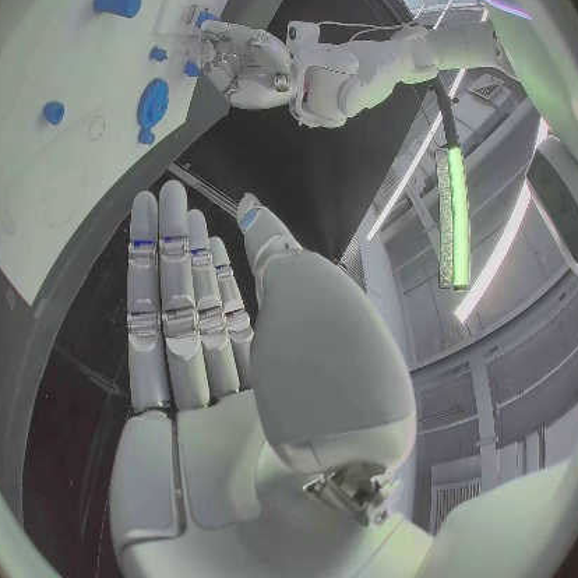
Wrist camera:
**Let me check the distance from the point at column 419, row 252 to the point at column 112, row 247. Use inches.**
135.4 in

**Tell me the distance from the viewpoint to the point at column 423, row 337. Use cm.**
234.4 cm

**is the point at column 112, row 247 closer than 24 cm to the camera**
No

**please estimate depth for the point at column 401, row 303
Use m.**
2.687 m

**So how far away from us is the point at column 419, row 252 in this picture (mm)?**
2540 mm

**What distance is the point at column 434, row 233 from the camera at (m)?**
2.013 m

